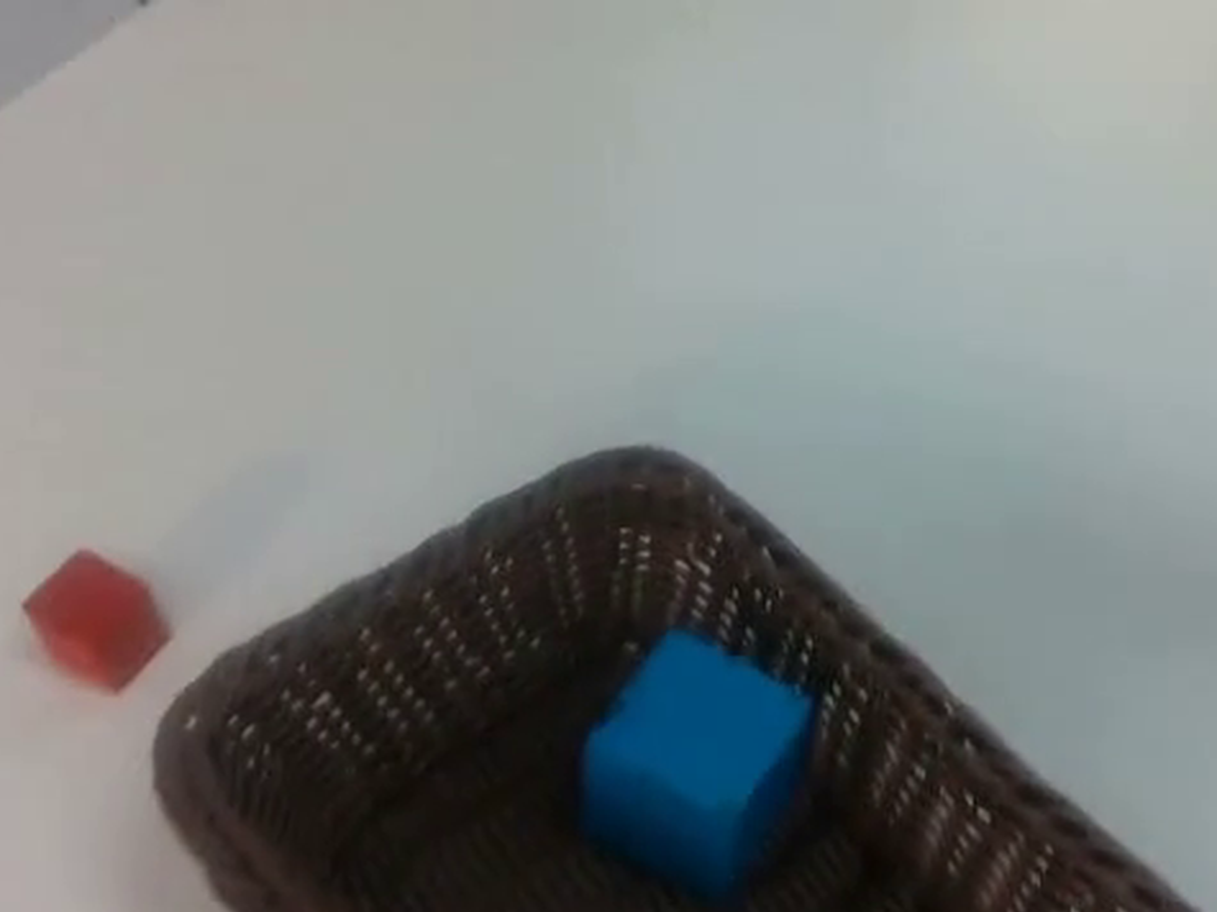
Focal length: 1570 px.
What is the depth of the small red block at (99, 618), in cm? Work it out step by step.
Real size ≈ 3.6 cm
Endpoints: (57, 661), (138, 580)
Size in the image = √((138 - 57)² + (661 - 580)²) = 115 px
Distance from the camera = focal length · real size / size in the image = 1570 · 3.6 / 115 = 49.1 cm
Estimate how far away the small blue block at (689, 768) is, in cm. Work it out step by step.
Real size ≈ 6.9 cm
Endpoints: (639, 861), (747, 663)
Size in the image = √((747 - 639)² + (861 - 663)²) = 226 px
Distance from the camera = focal length · real size / size in the image = 1570 · 6.9 / 226 = 47.9 cm
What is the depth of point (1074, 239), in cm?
68.2
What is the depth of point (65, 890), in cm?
48.0
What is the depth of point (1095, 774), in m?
0.527
